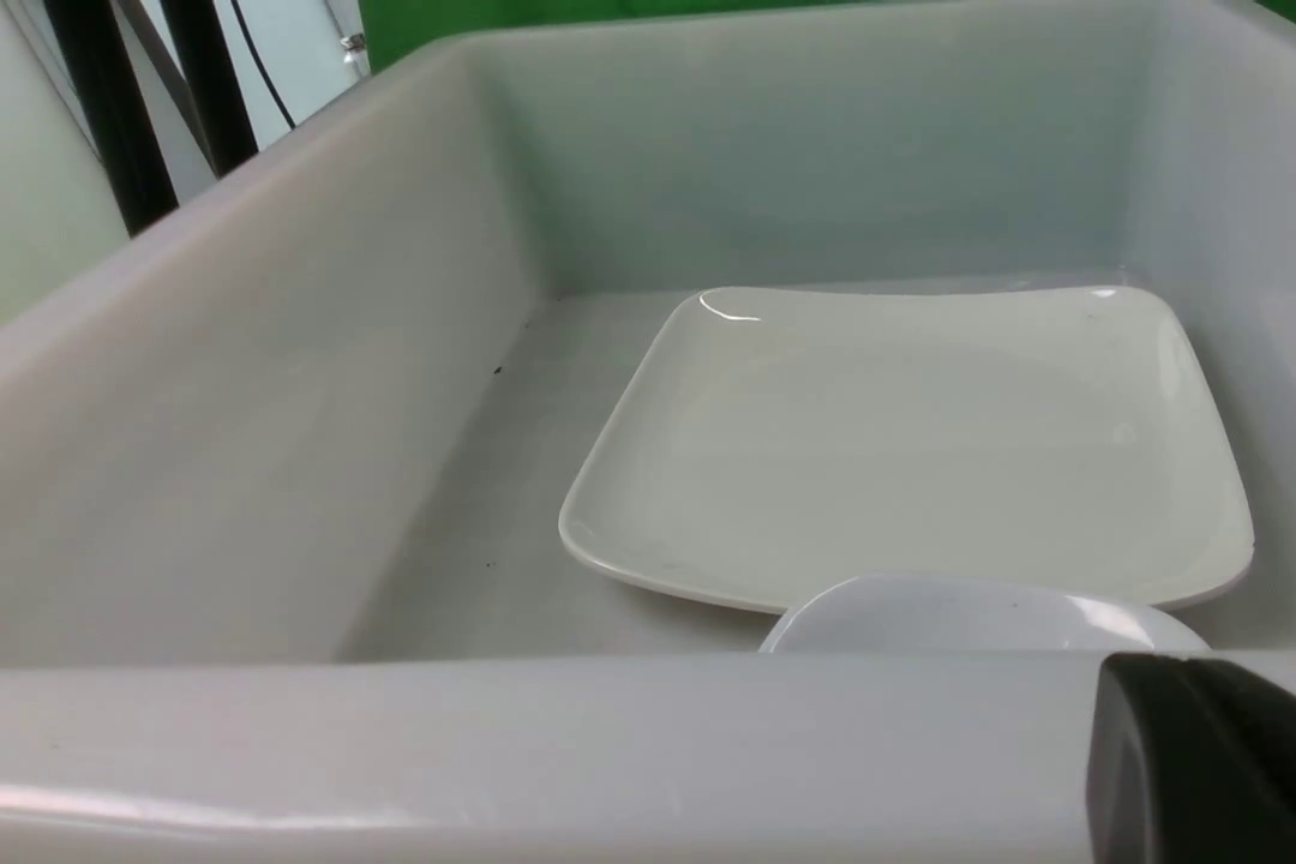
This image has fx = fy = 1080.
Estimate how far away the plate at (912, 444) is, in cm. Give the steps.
True span ~ 25.4 cm
Edge pixels: (592, 450), (1231, 450)
Apparent span = 1231 - 592 = 639 px
Distance from the camera = focal length * true span / apparent span = 1080 * 25.4 / 639 = 42.9 cm
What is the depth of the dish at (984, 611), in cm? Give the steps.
True span ~ 10.8 cm
Edge pixels: (785, 615), (1168, 615)
Apparent span = 1168 - 785 = 383 px
Distance from the camera = focal length * true span / apparent span = 1080 * 10.8 / 383 = 30.5 cm
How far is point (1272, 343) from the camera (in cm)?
42.1
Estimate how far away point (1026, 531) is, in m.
0.402
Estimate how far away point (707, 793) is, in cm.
13.9
